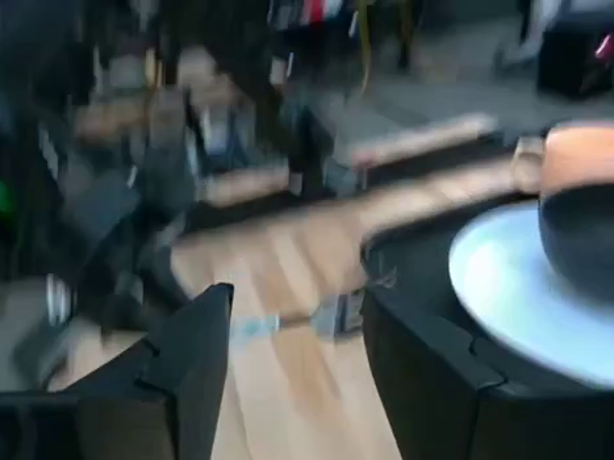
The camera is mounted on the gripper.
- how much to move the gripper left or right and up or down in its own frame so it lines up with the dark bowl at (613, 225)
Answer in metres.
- right 0.328 metres, down 0.079 metres
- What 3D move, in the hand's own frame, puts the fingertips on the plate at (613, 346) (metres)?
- right 0.276 metres, down 0.152 metres, forward 0.200 metres
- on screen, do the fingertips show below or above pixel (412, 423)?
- above
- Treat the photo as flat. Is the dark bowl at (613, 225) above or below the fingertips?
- above
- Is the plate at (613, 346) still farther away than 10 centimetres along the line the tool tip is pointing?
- yes
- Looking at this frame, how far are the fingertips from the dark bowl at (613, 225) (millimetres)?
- 447 millimetres
